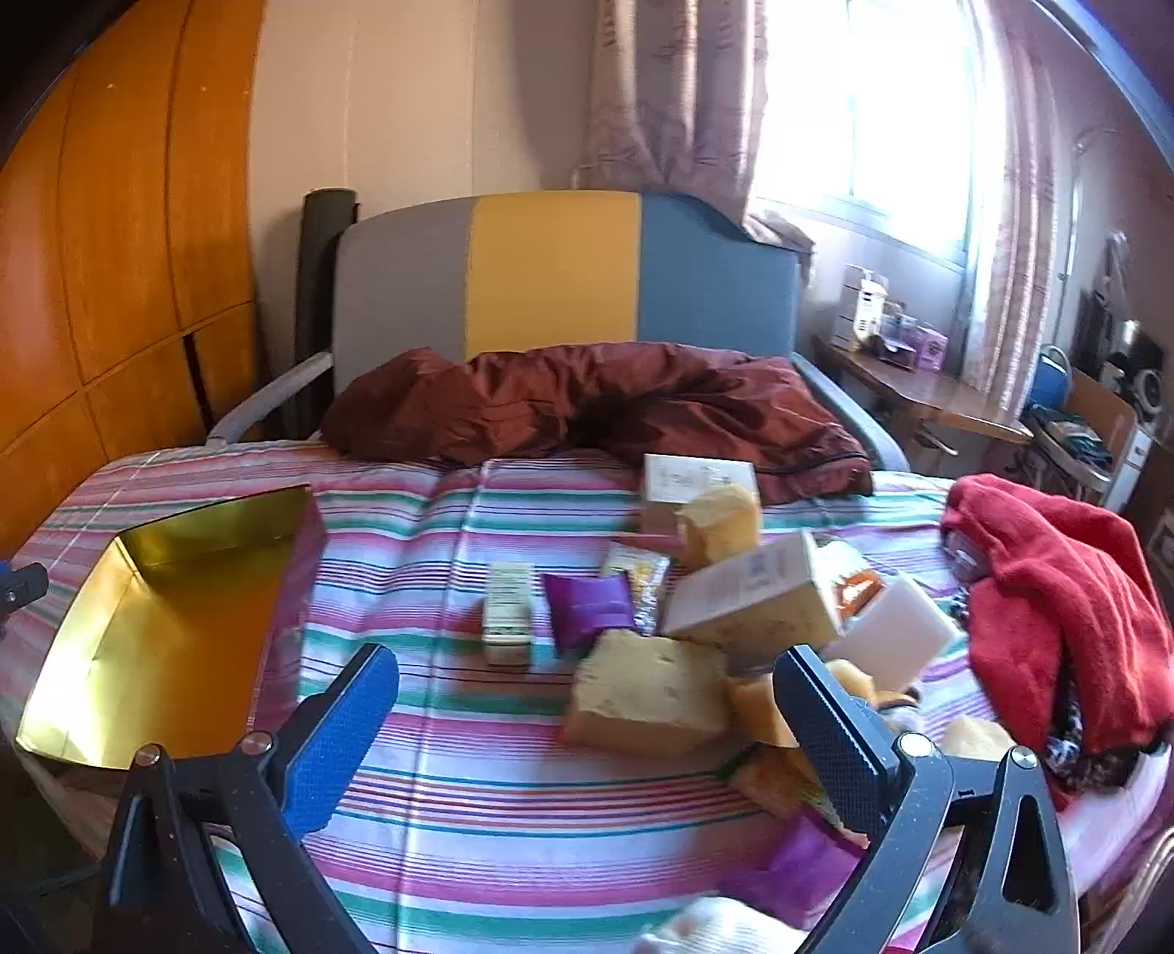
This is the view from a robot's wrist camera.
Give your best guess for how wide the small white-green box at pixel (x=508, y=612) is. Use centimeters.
roughly 3.1 cm
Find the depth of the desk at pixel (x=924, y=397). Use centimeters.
roughly 77.2 cm
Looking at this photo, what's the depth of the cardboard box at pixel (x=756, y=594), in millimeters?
roughly 233 mm
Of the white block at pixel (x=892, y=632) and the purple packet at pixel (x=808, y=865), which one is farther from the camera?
the white block
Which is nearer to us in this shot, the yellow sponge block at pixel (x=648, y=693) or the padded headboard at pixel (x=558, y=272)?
the yellow sponge block
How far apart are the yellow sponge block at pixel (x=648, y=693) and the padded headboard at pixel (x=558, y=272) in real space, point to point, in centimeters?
roughly 90.9 cm
